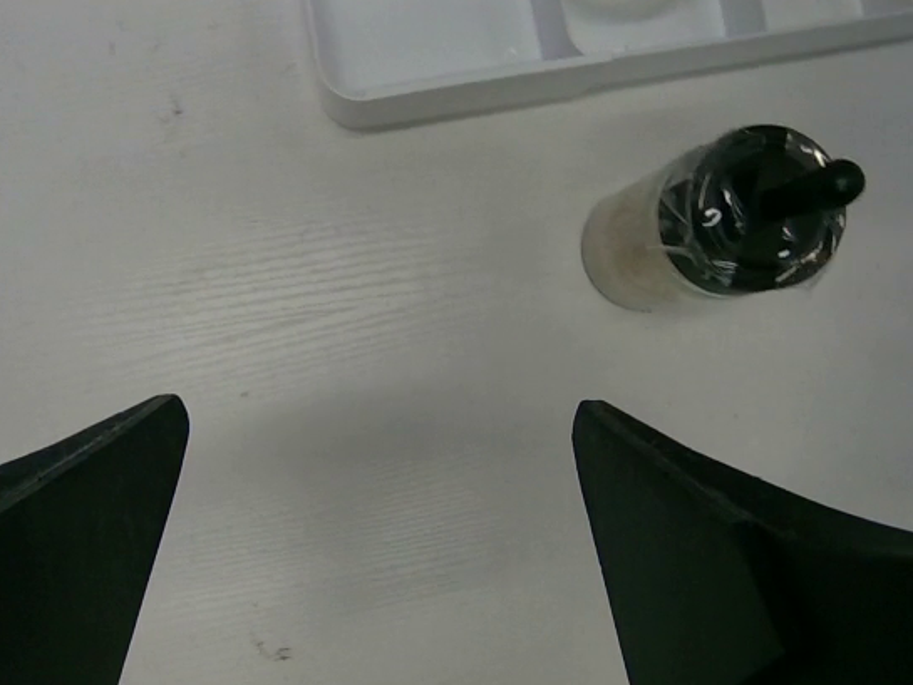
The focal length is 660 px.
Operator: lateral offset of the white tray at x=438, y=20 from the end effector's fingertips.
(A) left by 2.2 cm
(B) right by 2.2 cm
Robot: B
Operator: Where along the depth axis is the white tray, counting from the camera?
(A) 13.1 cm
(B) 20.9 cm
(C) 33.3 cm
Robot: C
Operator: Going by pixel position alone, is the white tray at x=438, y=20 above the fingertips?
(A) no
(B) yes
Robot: B
